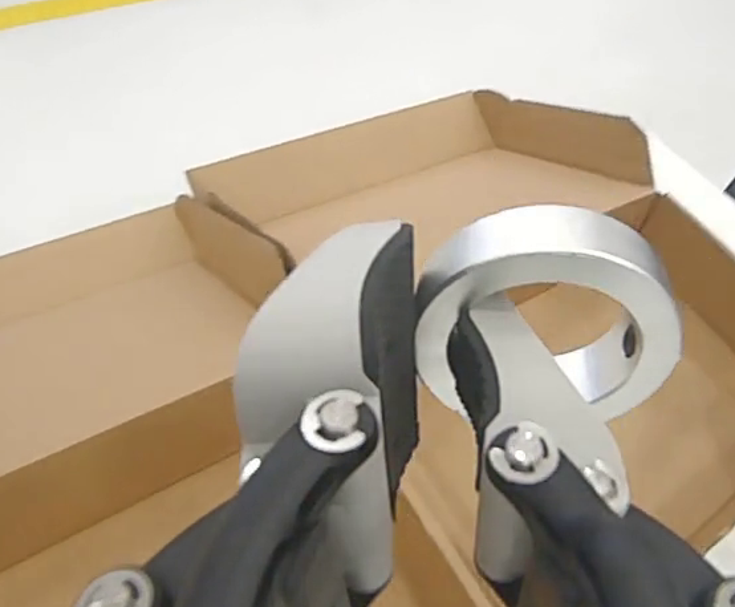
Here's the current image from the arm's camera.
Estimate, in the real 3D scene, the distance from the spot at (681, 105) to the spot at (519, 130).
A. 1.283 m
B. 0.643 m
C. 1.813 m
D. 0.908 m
C. 1.813 m
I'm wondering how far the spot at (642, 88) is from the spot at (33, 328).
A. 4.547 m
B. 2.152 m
B. 2.152 m
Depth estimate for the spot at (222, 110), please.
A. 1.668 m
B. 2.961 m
A. 1.668 m
